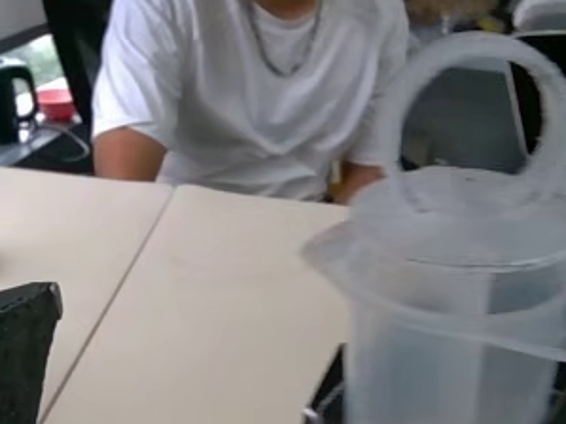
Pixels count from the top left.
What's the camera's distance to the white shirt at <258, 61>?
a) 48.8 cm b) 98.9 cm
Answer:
b
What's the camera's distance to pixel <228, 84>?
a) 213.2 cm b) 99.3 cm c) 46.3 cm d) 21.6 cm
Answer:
b
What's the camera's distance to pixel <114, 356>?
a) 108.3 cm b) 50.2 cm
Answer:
b
